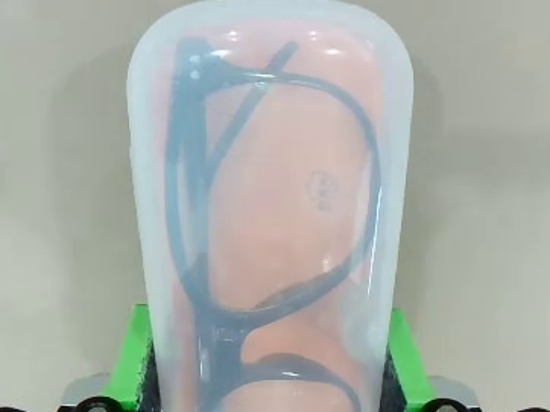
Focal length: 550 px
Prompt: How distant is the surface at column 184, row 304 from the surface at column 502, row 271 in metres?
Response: ~0.126 meters

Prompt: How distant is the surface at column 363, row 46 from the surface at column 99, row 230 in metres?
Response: ~0.109 meters

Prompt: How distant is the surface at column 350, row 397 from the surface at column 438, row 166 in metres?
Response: ~0.084 meters

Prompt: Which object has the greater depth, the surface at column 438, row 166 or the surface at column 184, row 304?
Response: The surface at column 438, row 166 is the more distant one.

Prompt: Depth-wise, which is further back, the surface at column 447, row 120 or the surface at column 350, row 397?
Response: Farther: the surface at column 447, row 120

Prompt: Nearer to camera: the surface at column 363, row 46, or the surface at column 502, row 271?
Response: It looks like the surface at column 363, row 46 is nearer.

